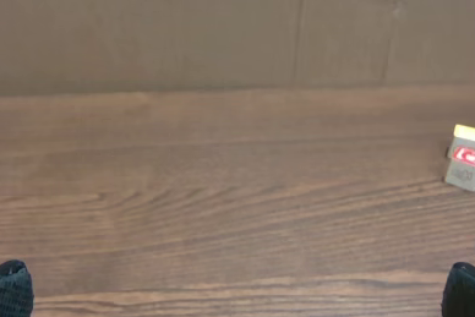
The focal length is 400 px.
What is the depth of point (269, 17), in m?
0.58
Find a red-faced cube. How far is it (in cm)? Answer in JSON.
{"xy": [469, 160], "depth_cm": 39.3}
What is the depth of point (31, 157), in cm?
44.6
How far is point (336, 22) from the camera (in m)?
0.59
